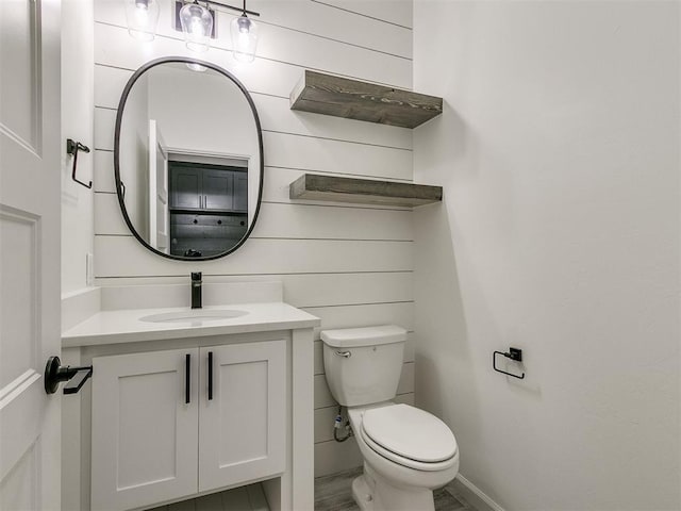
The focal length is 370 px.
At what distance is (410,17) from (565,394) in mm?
2142

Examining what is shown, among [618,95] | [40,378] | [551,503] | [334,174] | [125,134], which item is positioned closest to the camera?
[40,378]

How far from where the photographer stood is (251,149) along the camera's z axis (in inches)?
71.9

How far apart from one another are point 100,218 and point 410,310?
1.62 m

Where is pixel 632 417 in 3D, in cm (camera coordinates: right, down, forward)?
(88, 49, 112)

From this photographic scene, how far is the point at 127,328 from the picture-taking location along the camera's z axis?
121 centimetres

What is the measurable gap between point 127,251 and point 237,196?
0.54 meters

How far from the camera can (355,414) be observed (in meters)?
1.74

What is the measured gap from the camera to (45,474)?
0.73 m

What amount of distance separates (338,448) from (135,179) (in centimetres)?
167

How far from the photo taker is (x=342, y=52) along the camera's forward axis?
204cm

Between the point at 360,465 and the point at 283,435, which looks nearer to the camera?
the point at 283,435

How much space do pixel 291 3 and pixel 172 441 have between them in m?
2.07

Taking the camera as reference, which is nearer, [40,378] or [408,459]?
[40,378]

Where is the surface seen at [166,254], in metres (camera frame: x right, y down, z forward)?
(-0.79, 0.00, 1.67)

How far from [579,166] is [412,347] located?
1.29 metres

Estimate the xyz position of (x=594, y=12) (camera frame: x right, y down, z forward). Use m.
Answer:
(0.83, -0.80, 1.21)

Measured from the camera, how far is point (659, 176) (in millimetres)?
1054

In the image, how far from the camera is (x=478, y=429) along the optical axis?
66.6 inches

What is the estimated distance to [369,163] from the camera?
2.09m

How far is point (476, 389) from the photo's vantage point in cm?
170

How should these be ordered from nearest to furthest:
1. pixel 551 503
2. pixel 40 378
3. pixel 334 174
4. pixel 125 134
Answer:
pixel 40 378 < pixel 551 503 < pixel 125 134 < pixel 334 174

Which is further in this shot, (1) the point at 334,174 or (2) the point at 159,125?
(1) the point at 334,174
